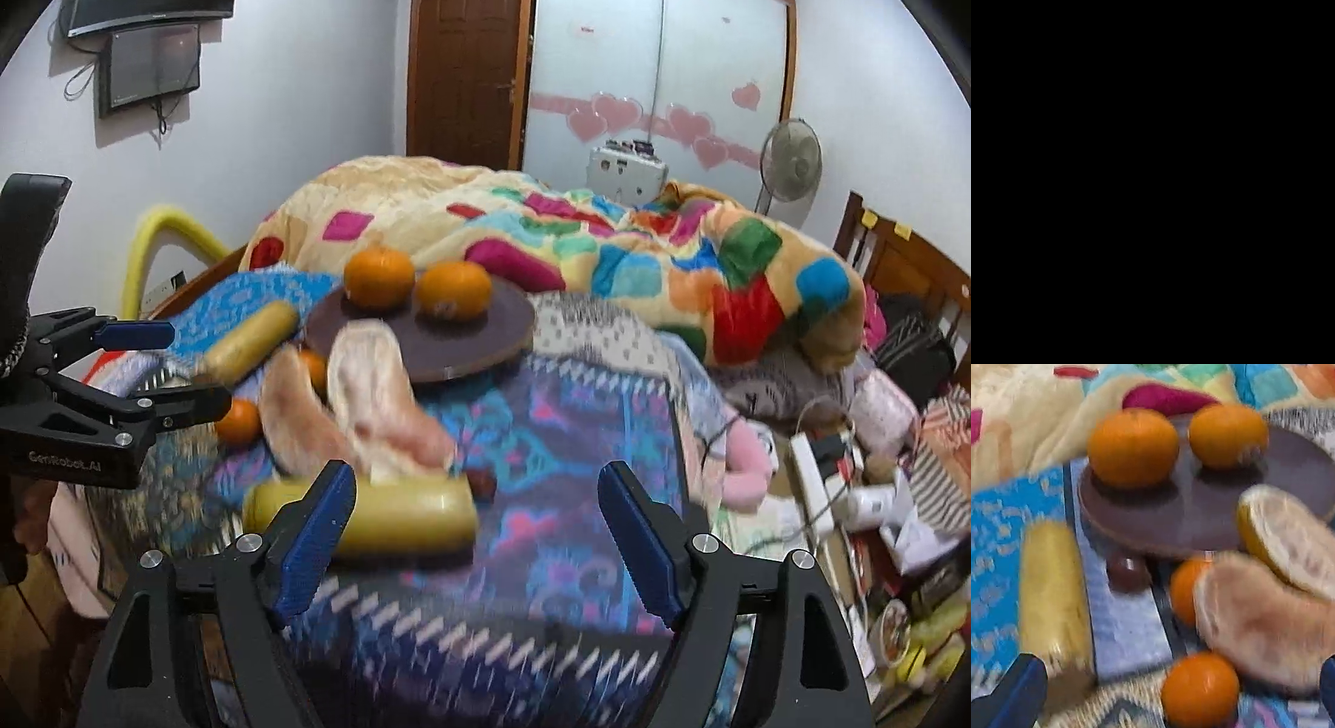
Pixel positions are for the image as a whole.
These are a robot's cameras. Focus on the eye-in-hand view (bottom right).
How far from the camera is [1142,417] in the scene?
0.836 ft

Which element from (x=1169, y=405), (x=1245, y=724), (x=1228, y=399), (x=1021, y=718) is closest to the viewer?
(x=1021, y=718)

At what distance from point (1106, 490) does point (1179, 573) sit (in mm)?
115

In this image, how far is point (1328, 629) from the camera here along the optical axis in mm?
149

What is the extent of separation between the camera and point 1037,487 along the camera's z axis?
12.13 inches

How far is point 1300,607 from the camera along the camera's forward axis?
15.3cm

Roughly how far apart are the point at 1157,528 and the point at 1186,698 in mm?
128

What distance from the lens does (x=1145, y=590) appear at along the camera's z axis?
0.212 m

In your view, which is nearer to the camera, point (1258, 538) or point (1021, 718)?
point (1021, 718)

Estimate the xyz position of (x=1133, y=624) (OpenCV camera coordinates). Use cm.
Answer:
(-1.0, 4.2, 19.5)

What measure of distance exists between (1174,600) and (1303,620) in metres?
0.064

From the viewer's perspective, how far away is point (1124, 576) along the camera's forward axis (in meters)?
0.210

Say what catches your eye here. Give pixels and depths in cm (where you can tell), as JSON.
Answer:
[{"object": "dark round plate", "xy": [1280, 482]}, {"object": "small dark fruit", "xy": [1129, 573], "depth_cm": 20.9}, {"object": "colourful patchwork quilt", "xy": [1183, 367], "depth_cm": 60.2}]

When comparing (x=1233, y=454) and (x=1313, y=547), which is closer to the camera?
(x=1313, y=547)

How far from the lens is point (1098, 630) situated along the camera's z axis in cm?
19.5

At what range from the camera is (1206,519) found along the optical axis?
247mm

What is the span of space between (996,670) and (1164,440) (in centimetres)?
18.0

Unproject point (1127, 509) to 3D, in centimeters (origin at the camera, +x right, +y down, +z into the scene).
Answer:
(-1.8, -2.5, 25.8)
